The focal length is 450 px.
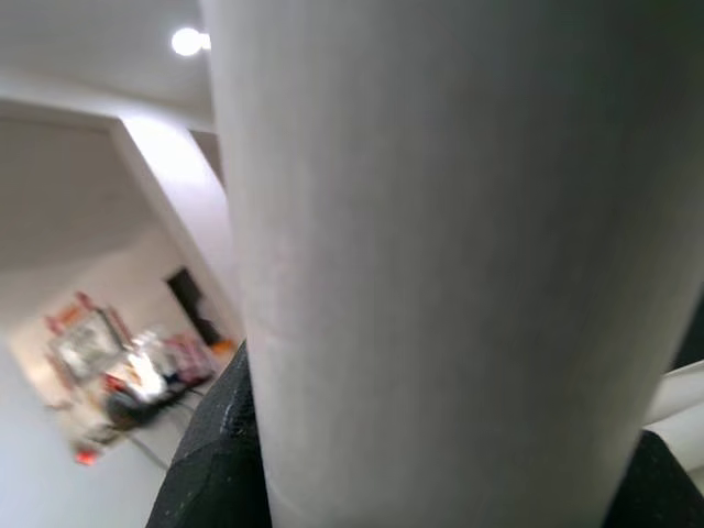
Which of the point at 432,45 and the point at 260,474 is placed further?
the point at 260,474

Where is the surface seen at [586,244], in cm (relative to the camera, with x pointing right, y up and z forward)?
(2.4, 0.1, 4.5)

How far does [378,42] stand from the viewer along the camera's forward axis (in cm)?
4.2

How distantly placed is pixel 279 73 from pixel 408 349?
3.3 cm

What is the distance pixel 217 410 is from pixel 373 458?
24mm

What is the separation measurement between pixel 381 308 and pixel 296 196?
0.015 meters

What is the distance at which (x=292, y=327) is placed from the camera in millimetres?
55

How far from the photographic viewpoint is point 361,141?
45 millimetres

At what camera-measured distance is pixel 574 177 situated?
1.68 inches

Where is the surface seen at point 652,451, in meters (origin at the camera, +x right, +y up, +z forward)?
(0.044, -0.029, 0.064)

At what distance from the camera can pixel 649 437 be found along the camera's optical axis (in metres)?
0.065

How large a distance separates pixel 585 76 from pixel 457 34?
0.49 inches

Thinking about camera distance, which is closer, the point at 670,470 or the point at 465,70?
the point at 465,70

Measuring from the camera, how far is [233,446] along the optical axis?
0.061 meters

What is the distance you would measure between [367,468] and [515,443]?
0.019 m

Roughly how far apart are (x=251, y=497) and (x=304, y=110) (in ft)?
0.165

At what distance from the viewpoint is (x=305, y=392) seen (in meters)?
0.056

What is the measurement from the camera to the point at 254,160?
0.051 m

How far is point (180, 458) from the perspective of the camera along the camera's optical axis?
0.059 meters

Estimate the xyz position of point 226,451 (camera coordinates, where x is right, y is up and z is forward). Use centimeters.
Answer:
(-1.7, -2.7, 6.0)
